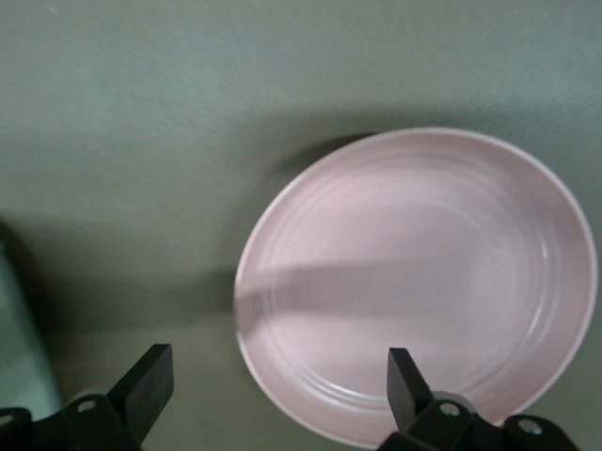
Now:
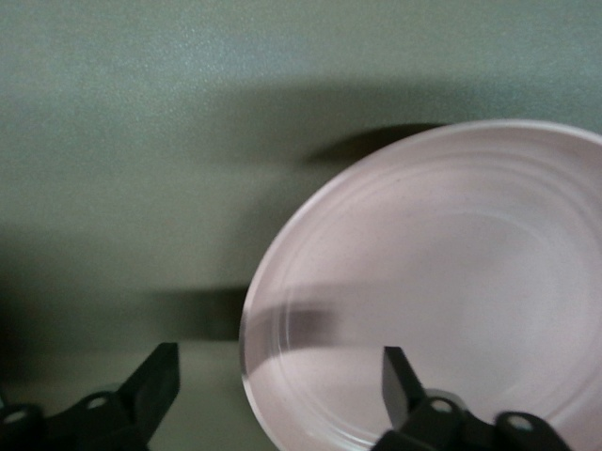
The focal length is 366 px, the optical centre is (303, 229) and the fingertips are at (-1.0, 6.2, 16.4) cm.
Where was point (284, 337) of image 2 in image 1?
[271, 307]
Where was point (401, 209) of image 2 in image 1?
[358, 199]
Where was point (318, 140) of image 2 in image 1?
[293, 147]
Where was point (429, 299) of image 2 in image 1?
[386, 272]
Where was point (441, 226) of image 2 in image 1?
[392, 213]
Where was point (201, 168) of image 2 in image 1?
[203, 171]
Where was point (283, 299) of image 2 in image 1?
[269, 275]
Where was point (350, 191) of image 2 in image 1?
[316, 185]
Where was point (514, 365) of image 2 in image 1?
[462, 328]
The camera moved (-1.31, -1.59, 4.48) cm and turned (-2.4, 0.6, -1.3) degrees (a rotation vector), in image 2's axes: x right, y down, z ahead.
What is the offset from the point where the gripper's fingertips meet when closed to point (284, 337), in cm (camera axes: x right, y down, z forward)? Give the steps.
Same point in image 1: (271, 307)
Lens distortion: small
With the camera's turn undone = (271, 307) rotated by (2.4, -0.6, 1.3) degrees = (266, 290)
Parallax in y = 290 − 337 = -47 px
Pixels from centre = 290 − 229 = 61 px
Depth = (focal length × move down − pixels from centre × move ahead) ÷ parallax = (366 × (-1.59) − 61 × 4.48) ÷ (-47) = (-581.94 − 273.28) ÷ (-47) = -855.22 ÷ (-47) = 18.2 cm
Right of the camera = (x − centre x) × depth ÷ focal length = (284 − 303) × 18.2 ÷ 366 = -0.9 cm
Down from the camera = (y − centre y) × depth ÷ focal length = (337 − 229) × 18.2 ÷ 366 = 5.4 cm
Offset = (right, down, depth) − fingertips = (-0.9, 5.4, 18.2) − (-1.0, 6.2, 16.4) = (0.1, -0.8, 1.8) cm
Between the fingers? no
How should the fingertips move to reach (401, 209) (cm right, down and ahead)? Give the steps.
Same point in image 1: (358, 199)
Lens distortion: small
With the camera's turn undone = (358, 199) rotated by (2.4, -0.6, 1.3) degrees = (355, 185)
Parallax in x = 355 − 401 = -46 px
Pixels from centre = 355 − 303 = 52 px
Depth = (focal length × move right − pixels from centre × move ahead) ÷ parallax = (366 × (-1.31) − 52 × 4.48) ÷ (-46) = (-479.46 − 232.96) ÷ (-46) = -712.42 ÷ (-46) = 15.5 cm
Right of the camera = (x − centre x) × depth ÷ focal length = (401 − 303) × 15.5 ÷ 366 = 4.2 cm
Down from the camera = (y − centre y) × depth ÷ focal length = (209 − 229) × 15.5 ÷ 366 = -0.8 cm
Offset = (right, down, depth) − fingertips = (4.2, -0.8, 15.5) − (-1.0, 6.2, 16.4) = (5.2, -7.0, -0.9) cm
Between the fingers? no
